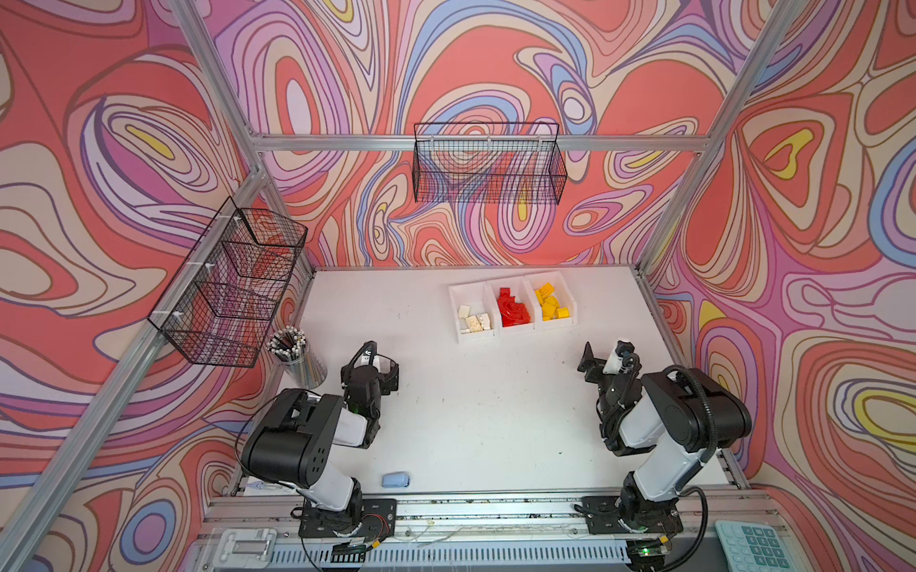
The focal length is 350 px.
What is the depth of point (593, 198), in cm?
108.5
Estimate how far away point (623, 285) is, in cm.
123.3
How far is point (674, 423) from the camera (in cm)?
51.5
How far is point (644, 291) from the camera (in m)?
1.226
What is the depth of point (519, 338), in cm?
103.2
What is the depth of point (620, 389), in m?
0.713
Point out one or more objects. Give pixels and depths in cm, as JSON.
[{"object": "white lego brick held", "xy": [474, 324], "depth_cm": 106.4}, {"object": "blue eraser block", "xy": [389, 480], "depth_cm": 78.3}, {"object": "metal cup of pens", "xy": [289, 345], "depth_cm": 85.4}, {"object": "green calculator", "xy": [746, 546], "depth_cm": 69.9}]
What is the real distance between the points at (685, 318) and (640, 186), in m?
0.421
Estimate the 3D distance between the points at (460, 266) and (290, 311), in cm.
60.2
